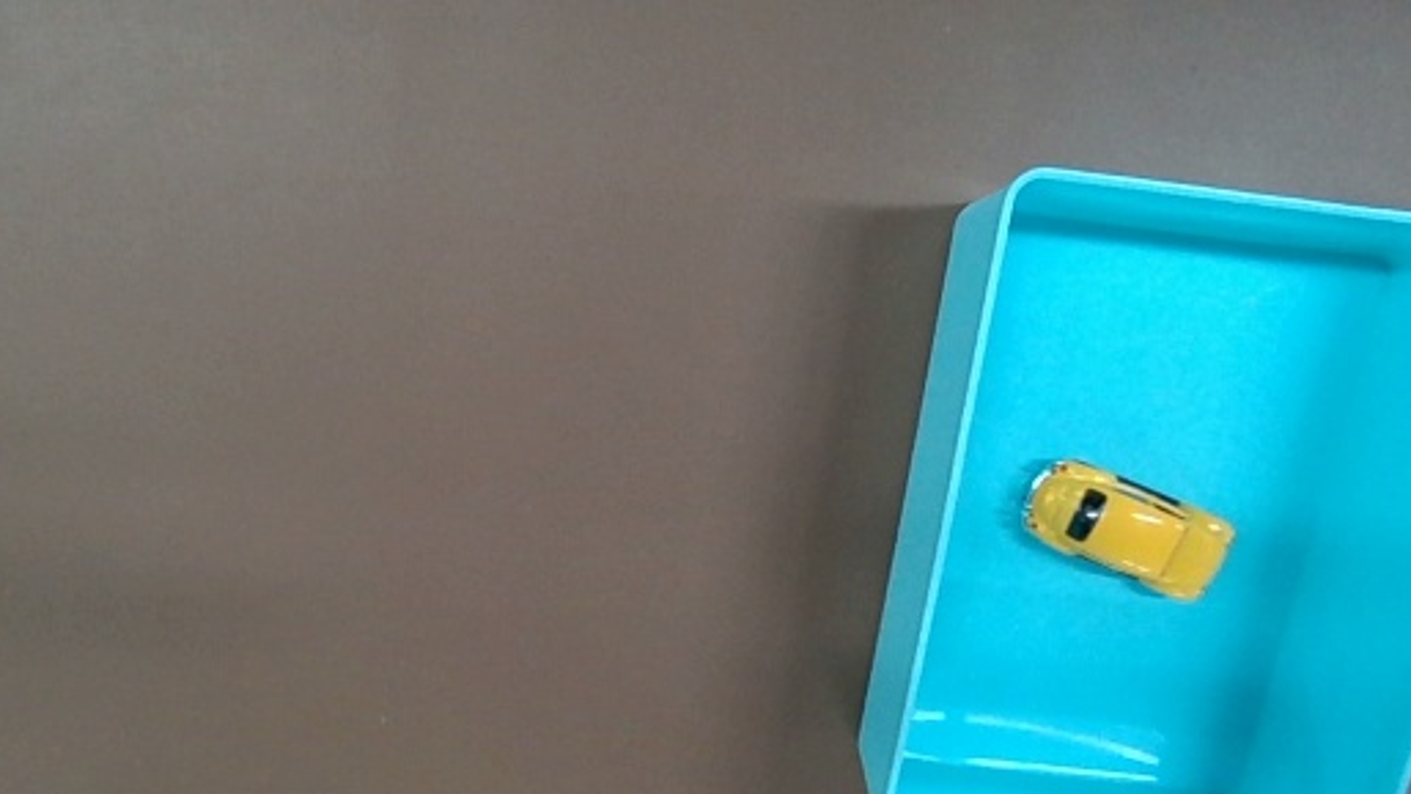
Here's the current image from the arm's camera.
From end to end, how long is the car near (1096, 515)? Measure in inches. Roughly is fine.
4 inches
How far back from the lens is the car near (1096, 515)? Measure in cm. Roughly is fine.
53 centimeters
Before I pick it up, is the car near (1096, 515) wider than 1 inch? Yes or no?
yes
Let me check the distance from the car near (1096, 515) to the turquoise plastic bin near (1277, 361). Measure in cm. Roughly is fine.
13 centimeters
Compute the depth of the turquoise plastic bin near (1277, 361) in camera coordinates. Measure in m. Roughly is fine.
0.54 meters
